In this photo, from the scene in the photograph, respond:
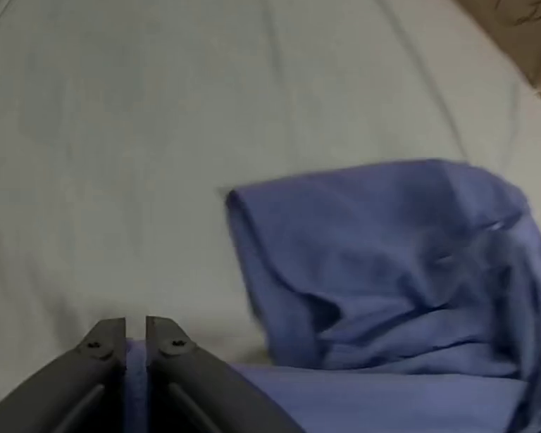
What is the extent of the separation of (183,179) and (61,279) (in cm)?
10.3

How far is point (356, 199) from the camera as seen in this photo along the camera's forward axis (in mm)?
303

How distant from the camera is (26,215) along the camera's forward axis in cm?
20.1

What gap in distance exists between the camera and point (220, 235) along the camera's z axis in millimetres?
249

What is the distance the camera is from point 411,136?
0.387m

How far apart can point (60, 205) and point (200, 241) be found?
3.45 inches

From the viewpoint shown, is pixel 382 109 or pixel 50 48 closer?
pixel 50 48

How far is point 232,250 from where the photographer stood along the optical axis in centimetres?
24.8

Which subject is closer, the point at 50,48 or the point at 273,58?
the point at 50,48

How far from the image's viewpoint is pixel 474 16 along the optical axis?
755 millimetres

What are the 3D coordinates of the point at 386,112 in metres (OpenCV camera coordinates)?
(0.120, -0.098, 0.390)

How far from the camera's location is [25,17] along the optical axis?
0.275m

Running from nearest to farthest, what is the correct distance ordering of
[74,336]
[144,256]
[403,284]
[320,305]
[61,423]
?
[61,423] < [74,336] < [144,256] < [320,305] < [403,284]

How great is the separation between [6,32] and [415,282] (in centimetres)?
38.0

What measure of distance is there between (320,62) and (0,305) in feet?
1.162

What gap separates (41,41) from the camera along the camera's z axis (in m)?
0.267

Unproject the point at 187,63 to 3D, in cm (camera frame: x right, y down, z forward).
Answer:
(-6.6, -12.9, 31.6)

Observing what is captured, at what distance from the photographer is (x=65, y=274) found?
0.196 metres

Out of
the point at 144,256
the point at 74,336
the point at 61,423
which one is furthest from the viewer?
the point at 144,256

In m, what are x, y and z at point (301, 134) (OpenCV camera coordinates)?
(0.026, -0.065, 0.324)

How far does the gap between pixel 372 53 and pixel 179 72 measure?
0.251 meters

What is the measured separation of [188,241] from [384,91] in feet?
0.923
